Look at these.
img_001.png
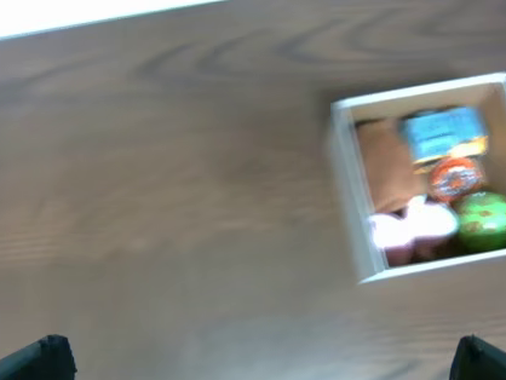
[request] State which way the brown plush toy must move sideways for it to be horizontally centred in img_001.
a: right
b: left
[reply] b
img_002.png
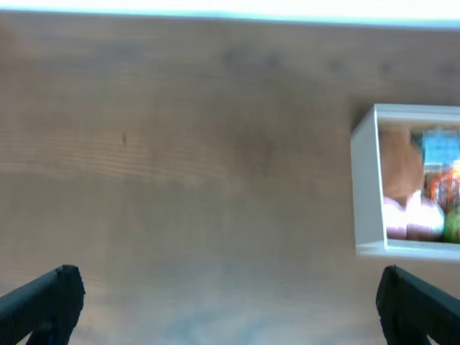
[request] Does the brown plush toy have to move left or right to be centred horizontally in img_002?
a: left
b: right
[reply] a
